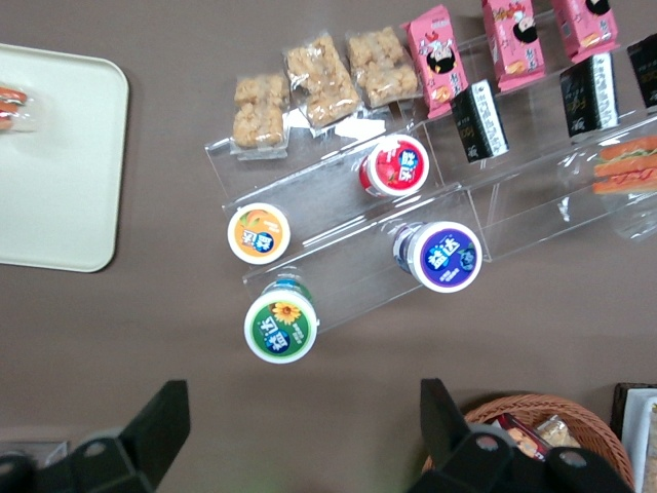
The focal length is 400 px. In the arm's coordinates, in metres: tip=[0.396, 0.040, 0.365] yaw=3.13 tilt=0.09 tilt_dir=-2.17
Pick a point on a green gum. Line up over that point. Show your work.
Green gum: pixel (280, 326)
Going straight down, the gripper lands at: (312, 307)
Error right in the picture ≈ -0.024 m
Error up in the picture ≈ -0.013 m
Picture right, in the arm's axes = (cos(yaw), sin(yaw)) = (cos(3.13), sin(3.13)) = (-1.000, 0.012)
Picture up, in the arm's axes = (-sin(yaw), cos(yaw)) = (-0.012, -1.000)
Move = error right * picture right + error up * picture up = -0.024 * (-1.000, 0.012) + (-0.013) * (-0.012, -1.000) = (0.024, 0.013) m
New position = tip + move = (0.396, 0.040) + (0.024, 0.013) = (0.420, 0.053) m
Length of the move = sqrt(0.024^2 + 0.013^2) = 0.027 m
Lined up before moving (within 0.02 m)? 0.027 >= 0.02, so no
